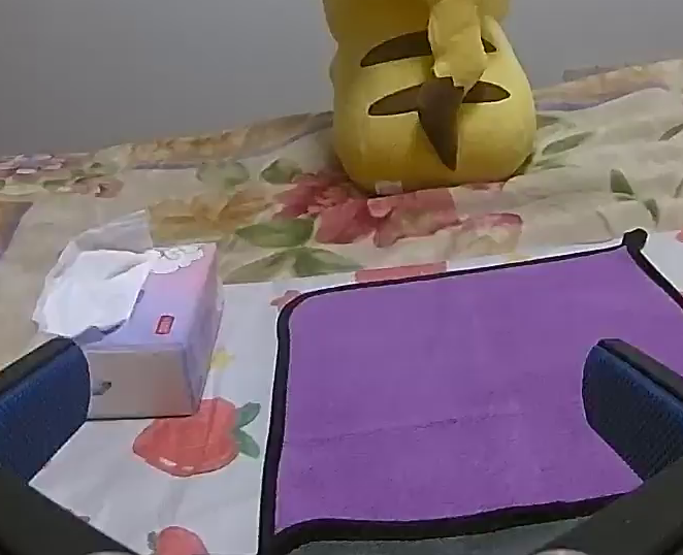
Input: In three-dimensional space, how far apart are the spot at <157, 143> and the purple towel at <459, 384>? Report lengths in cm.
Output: 75.4
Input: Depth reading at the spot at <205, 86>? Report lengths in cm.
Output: 177.9
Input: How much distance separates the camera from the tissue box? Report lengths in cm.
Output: 46.9
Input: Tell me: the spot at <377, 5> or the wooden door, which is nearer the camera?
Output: No wooden door in view
